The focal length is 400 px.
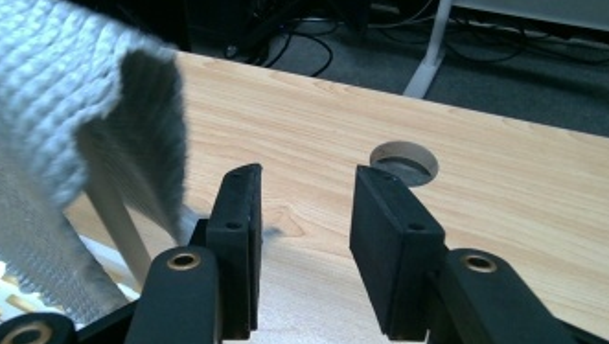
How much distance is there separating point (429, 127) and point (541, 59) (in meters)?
1.537

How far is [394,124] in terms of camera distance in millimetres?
339

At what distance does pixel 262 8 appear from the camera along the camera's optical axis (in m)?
1.634

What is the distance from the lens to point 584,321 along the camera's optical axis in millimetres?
219

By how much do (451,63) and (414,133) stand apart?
4.569 feet

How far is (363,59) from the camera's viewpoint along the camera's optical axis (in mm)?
1615

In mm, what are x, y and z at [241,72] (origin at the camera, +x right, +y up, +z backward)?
(-63, 99, -399)

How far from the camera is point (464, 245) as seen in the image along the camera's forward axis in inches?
9.97

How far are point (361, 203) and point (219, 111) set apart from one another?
11.03 inches

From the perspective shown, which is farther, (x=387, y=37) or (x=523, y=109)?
(x=387, y=37)

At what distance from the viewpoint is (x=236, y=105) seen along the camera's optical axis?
1.181ft

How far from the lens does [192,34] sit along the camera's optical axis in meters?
1.497

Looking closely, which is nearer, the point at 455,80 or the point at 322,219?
the point at 322,219

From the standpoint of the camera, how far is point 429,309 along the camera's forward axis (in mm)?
74

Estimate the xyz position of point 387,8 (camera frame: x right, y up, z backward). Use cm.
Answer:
(36.3, 72.6, -182.7)

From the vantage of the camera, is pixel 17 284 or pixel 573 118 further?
pixel 573 118

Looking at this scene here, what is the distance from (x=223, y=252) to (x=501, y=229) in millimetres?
237

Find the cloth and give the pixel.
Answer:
(4, 120)
